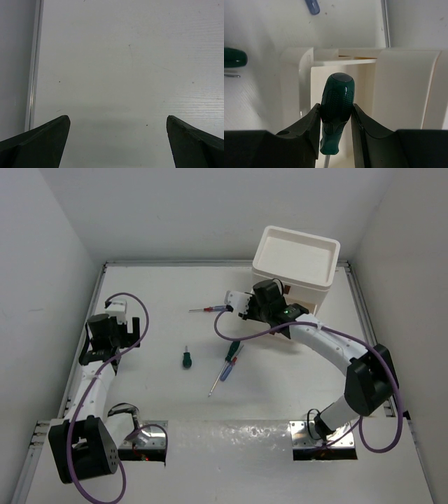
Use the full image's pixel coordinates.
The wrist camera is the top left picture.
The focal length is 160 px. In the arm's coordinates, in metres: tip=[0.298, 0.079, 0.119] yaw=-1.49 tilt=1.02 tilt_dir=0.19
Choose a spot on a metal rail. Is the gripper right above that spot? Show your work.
Metal rail: pixel (33, 83)
Going straight down, the gripper lands at: (132, 120)
Error right in the image ≈ -0.195 m
Error up in the image ≈ 0.073 m
Image right, in the arm's axes = (cos(yaw), sin(yaw)) = (cos(-1.49), sin(-1.49)) = (0.081, -0.997)
Image up, in the arm's axes = (-sin(yaw), cos(yaw)) = (0.997, 0.081)
Move = error right * image right + error up * image up = -0.195 * (0.081, -0.997) + 0.073 * (0.997, 0.081) = (0.057, 0.200) m
Target = tip + move = (0.298, 0.079) + (0.057, 0.200) = (0.355, 0.279) m
Length of the move = sqrt(0.057^2 + 0.200^2) = 0.208 m
Lined up (within 0.02 m)? 0.208 >= 0.02, so no
